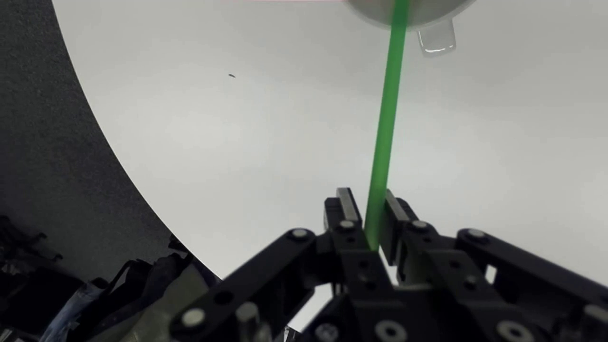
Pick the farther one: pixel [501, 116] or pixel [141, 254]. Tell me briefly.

Pixel [141, 254] sits farther back.

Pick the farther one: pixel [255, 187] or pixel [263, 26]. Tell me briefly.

Pixel [255, 187] sits farther back.

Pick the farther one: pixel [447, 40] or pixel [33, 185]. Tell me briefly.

Pixel [33, 185] sits farther back.

